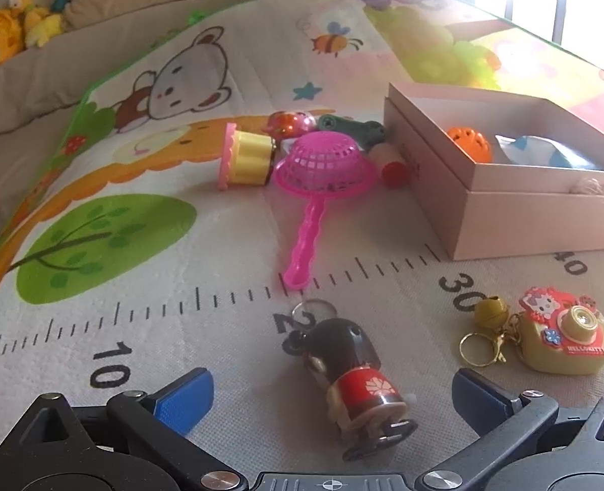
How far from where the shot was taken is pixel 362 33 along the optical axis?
0.540 metres

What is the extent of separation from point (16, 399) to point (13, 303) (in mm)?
96

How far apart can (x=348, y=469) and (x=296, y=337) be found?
0.074 meters

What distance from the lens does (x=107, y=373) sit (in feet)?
0.553

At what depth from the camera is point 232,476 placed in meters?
0.060

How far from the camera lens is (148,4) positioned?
97.8 cm

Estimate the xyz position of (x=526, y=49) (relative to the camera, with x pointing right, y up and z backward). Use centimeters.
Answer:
(35.7, 33.6, -47.9)

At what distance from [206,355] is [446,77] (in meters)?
0.514

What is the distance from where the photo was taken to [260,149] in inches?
11.62

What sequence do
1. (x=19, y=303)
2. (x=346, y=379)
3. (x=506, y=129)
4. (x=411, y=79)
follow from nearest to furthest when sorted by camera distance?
1. (x=346, y=379)
2. (x=19, y=303)
3. (x=506, y=129)
4. (x=411, y=79)

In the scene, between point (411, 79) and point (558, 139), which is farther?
point (411, 79)

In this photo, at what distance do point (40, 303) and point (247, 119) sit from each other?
0.353m

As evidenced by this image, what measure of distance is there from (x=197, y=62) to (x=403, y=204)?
0.546 m

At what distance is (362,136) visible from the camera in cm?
34.5

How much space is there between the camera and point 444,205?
0.757ft

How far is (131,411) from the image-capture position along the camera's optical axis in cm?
8.3

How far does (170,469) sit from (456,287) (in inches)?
7.46

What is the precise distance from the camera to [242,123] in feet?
1.519

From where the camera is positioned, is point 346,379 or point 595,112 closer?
point 346,379

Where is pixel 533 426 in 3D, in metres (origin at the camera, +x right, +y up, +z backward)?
(0.054, -0.042, -0.069)

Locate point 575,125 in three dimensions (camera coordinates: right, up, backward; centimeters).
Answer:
(27.5, 13.2, -29.7)

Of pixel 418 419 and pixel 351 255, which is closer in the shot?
pixel 418 419

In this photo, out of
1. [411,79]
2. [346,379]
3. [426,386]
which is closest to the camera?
[346,379]
